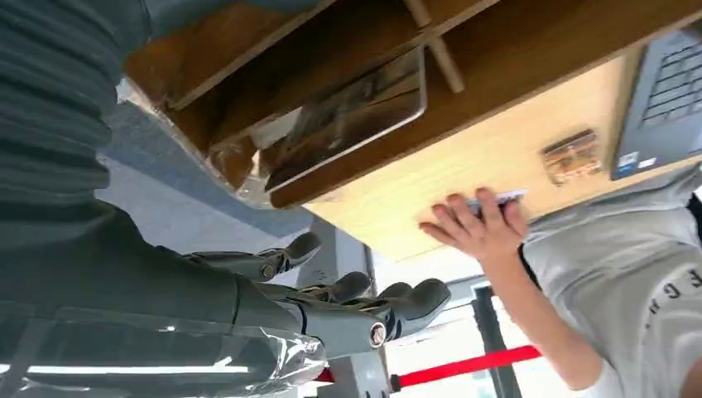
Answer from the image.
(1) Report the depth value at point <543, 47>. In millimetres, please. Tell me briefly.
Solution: Measured from the camera, point <543, 47> is 125 millimetres away.
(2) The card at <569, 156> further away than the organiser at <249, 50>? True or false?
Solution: True.
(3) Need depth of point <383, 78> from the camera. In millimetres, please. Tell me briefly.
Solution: The depth of point <383, 78> is 118 millimetres.
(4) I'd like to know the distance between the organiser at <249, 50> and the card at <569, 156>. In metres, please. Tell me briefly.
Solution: As the crow flies, the organiser at <249, 50> to the card at <569, 156> is 0.385 metres.
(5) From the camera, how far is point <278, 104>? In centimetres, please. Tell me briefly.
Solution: The distance from the camera to point <278, 104> is 14.6 centimetres.
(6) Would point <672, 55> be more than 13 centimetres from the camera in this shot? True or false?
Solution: True.
